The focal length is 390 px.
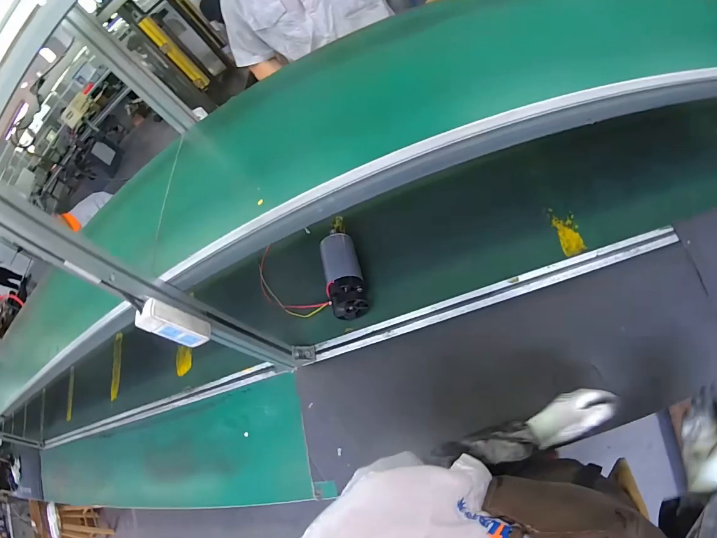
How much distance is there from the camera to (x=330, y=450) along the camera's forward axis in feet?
2.410

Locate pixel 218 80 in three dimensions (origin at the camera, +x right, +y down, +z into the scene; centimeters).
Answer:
(-59.6, -78.6, 139.1)

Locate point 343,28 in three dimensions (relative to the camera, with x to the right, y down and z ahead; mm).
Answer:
(-66, -684, 939)

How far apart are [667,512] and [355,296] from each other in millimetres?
692

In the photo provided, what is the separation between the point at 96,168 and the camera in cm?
515.1

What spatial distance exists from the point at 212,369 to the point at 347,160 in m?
0.652

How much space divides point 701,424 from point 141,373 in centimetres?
149.8

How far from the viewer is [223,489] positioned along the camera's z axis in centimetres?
89.0

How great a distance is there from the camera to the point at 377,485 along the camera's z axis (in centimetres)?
22.6

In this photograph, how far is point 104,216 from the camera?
0.775 metres

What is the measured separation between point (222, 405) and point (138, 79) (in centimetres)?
81.0

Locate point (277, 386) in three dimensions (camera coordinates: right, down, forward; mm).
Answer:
(-197, 271, 865)

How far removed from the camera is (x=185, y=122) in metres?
0.768

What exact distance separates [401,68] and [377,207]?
34.9 centimetres

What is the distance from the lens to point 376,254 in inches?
34.70

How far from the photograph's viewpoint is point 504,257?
0.755m

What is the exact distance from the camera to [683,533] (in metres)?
0.254
